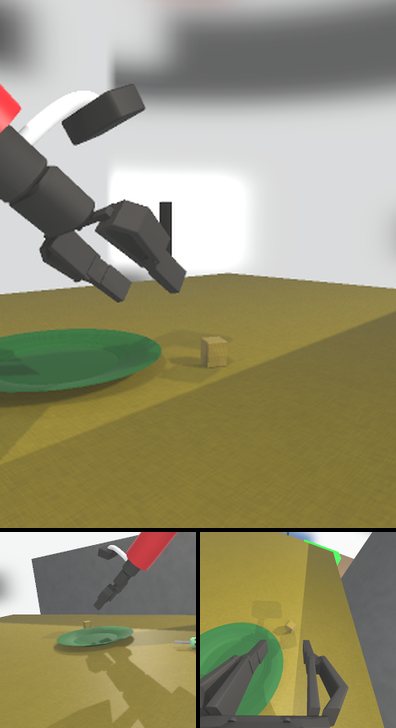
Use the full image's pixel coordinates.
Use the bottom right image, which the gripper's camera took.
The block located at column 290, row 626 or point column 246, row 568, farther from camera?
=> point column 246, row 568
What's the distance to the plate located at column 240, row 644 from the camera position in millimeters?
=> 213
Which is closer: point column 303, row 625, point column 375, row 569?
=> point column 303, row 625
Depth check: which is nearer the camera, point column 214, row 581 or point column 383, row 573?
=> point column 214, row 581
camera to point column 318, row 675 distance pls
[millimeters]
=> 224
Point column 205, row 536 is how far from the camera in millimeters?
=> 413
